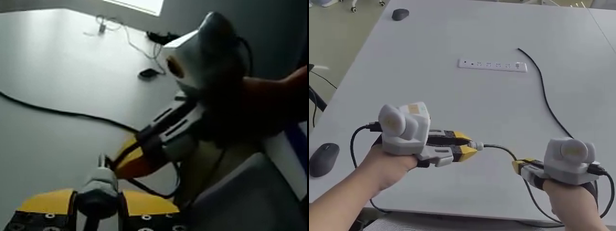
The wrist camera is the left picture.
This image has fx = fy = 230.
Checking: how far is the gland at [95, 189] from the spot at [277, 2]?
2539 mm

Checking: how far is the spot at [260, 171] from the spot at [159, 60]?
989 mm

Checking: how far is the spot at [233, 202] from the spot at [161, 18]?
2237 mm

Checking: how far is the spot at [219, 206] from the spot at [260, 1]?
2286 mm

Depth of the gland at [95, 189] from the viewer?
108 mm

Farther one, the spot at [233, 202] or the spot at [277, 2]?
the spot at [277, 2]

